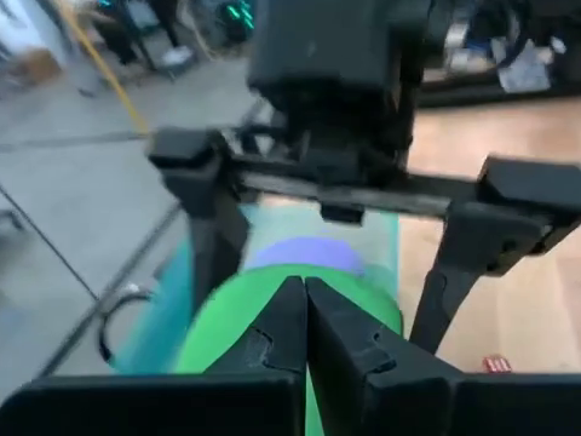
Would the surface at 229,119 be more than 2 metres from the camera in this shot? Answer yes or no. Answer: yes
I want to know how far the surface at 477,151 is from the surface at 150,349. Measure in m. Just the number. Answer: 0.40
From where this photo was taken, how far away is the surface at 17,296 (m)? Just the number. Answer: 1.79
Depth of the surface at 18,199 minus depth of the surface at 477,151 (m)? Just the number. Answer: 2.17
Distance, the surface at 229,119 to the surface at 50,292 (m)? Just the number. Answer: 1.64
